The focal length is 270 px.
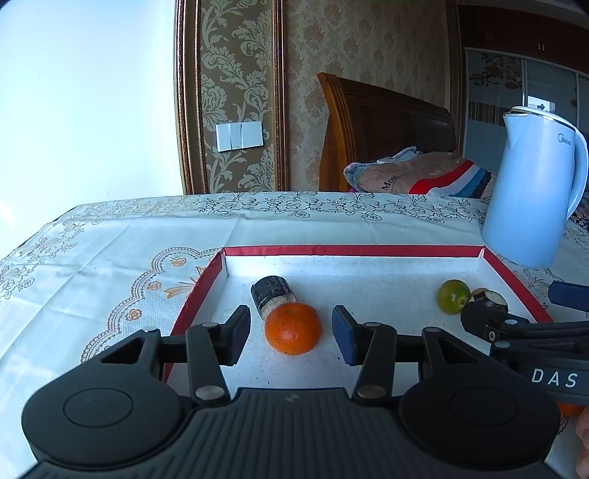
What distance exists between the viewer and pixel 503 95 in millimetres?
2255

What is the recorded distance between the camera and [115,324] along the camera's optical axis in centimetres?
22.4

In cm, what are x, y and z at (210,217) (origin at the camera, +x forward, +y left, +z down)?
(45.6, 13.8, -4.8)

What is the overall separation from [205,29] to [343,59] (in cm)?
74.6

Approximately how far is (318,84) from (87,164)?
3.178 feet

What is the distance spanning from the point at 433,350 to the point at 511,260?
37.9 centimetres

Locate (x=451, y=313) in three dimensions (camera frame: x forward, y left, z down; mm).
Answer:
(224, -151, 65)

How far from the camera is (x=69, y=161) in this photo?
1.906 ft

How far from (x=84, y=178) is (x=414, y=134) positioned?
1.781 meters

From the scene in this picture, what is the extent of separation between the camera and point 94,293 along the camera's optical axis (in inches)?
10.39

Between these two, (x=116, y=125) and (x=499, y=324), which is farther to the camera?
(x=116, y=125)

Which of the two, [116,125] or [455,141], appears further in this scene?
[455,141]

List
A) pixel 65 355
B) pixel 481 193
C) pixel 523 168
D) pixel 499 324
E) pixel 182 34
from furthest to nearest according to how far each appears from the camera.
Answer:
pixel 481 193 > pixel 182 34 > pixel 523 168 > pixel 65 355 > pixel 499 324

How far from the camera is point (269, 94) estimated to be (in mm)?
879

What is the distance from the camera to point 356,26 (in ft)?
3.546

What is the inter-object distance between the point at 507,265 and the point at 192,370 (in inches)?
16.01

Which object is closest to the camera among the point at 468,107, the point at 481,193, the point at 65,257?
the point at 65,257

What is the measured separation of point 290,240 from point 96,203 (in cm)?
54.0

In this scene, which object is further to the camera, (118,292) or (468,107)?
(468,107)

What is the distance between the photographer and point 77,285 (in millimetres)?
275

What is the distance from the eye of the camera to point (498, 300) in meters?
0.187

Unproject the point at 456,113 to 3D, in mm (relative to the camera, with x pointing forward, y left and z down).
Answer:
(2306, -1754, -1396)

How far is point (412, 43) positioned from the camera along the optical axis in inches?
57.54
